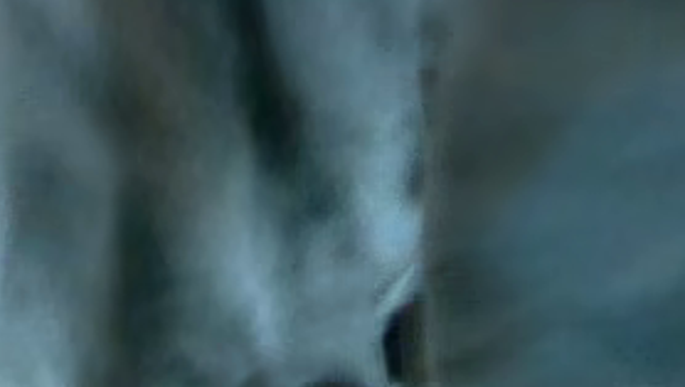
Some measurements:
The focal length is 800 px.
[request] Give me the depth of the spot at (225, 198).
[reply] Around 111 mm.
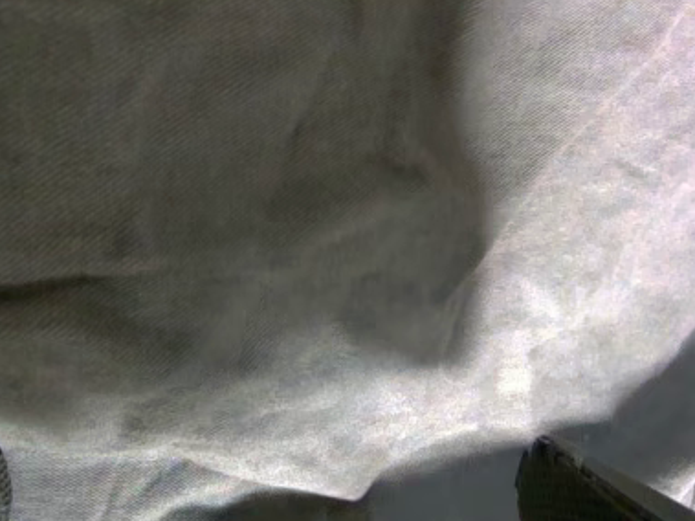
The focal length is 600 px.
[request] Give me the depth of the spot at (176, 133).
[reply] Around 79 mm.
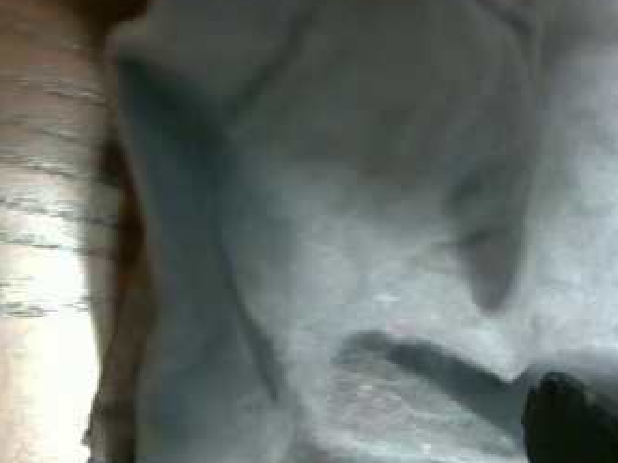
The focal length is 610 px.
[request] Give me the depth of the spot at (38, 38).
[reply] Around 92 mm.
